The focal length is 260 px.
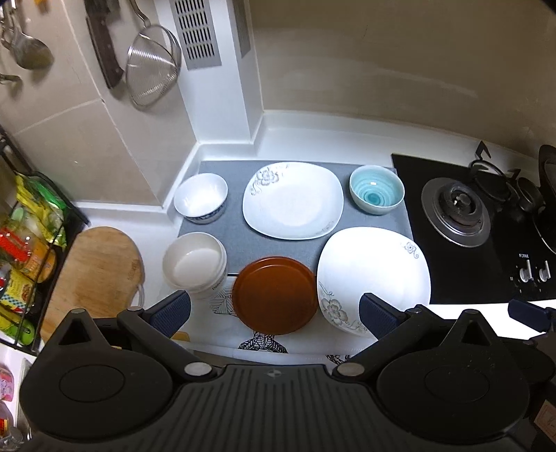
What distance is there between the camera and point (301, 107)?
0.661 meters

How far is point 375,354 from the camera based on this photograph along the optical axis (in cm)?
6.5

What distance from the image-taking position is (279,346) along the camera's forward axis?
1.289 feet

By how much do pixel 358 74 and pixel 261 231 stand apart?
46.1 cm

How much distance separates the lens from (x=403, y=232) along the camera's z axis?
19.40 inches

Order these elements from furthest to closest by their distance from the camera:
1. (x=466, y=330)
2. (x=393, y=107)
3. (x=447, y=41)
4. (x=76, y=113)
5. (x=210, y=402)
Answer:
1. (x=393, y=107)
2. (x=447, y=41)
3. (x=76, y=113)
4. (x=466, y=330)
5. (x=210, y=402)

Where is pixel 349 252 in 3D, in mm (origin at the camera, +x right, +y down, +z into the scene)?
(138, 37, 468)

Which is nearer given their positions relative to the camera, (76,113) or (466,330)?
(466,330)

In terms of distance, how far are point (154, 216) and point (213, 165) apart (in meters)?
0.197

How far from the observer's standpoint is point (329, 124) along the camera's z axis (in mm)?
673

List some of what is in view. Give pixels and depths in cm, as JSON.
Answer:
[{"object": "cleaver", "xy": [103, 42], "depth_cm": 23.0}, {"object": "brown round plate", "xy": [276, 296], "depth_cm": 44.1}, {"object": "grey mat", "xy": [240, 243], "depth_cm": 51.1}, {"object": "strainer", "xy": [153, 75], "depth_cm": 34.3}, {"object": "cream bowl", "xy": [195, 266], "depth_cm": 48.3}, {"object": "blue bowl", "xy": [377, 190], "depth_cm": 55.1}]

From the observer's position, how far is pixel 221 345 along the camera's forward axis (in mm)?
398

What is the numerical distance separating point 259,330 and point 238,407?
377 mm

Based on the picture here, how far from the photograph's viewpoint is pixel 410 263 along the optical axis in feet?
1.451

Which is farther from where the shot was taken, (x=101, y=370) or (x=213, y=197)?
(x=213, y=197)

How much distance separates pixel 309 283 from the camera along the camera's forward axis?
1.463ft

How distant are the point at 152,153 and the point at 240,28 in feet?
1.054

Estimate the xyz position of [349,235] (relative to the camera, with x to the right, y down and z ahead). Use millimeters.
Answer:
(139, 5, 478)
